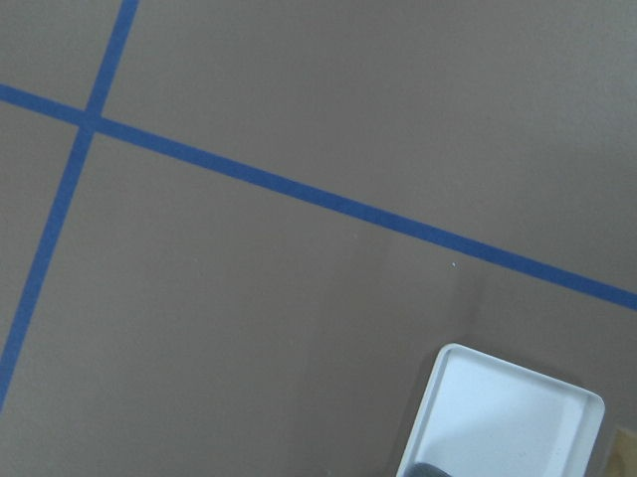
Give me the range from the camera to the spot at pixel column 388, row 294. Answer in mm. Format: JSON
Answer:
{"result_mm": 293}
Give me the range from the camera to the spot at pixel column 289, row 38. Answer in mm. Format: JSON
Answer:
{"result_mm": 295}
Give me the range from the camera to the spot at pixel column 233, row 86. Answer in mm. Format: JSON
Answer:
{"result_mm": 294}
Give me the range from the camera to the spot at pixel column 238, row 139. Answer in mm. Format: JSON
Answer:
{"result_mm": 293}
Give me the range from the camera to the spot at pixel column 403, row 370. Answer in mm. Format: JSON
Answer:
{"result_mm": 292}
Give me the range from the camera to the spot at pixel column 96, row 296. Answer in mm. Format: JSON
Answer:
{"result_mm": 289}
